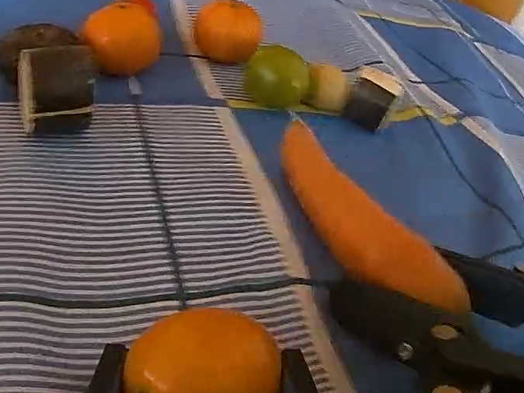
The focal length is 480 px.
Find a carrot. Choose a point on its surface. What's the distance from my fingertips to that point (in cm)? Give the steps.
Where the fingertips would meet: pixel (199, 358), depth ≈ 13.1 cm
Carrot: pixel (362, 235), depth ≈ 15.5 cm
Ahead = object depth - fingertip depth = 15.5 - 13.1 = 2.4 cm
Right of the fingertips ≈ 5.5 cm
Down from the fingertips ≈ -3.4 cm
Distance = √(ahead² + right² + down²) = √(2.4² + 5.5² + (-3.4)²) = 6.9 cm
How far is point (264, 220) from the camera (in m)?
0.17
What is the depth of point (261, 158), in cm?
20.1
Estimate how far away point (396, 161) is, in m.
0.23
